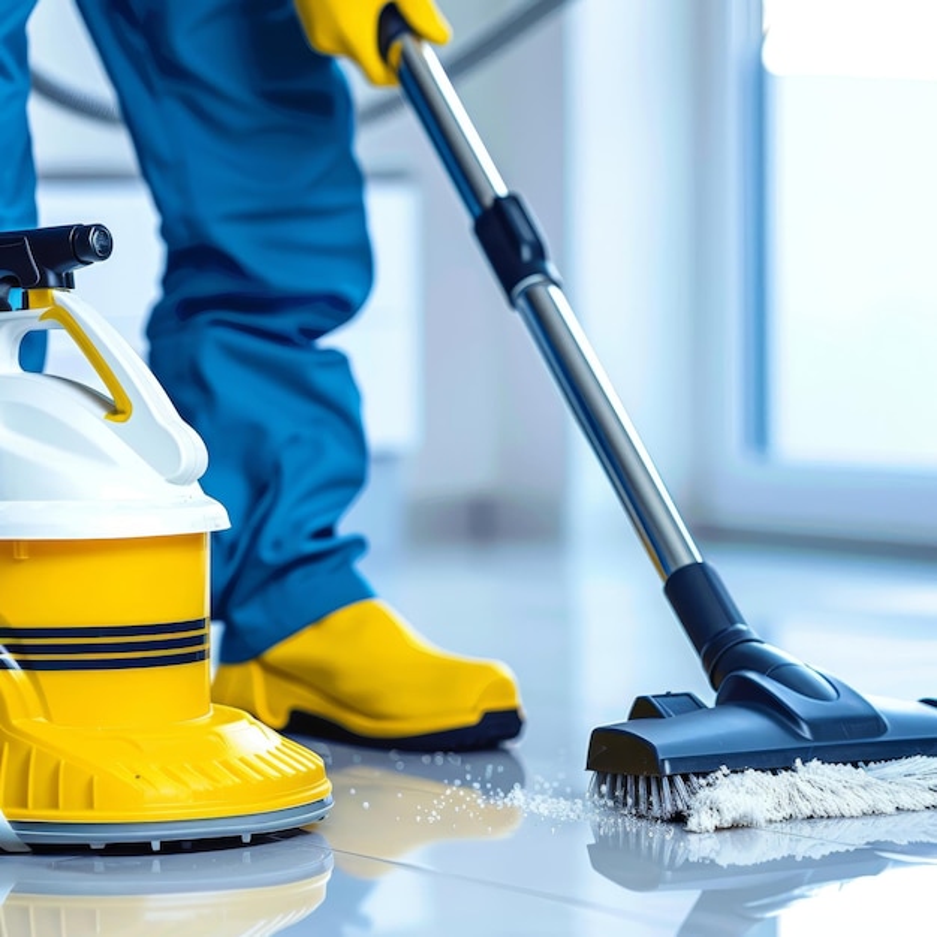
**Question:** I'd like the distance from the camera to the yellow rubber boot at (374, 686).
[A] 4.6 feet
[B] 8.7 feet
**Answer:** B

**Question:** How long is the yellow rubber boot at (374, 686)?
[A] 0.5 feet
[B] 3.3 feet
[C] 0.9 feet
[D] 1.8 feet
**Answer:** C

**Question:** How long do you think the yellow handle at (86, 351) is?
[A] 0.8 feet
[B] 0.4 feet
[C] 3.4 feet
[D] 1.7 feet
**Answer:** B

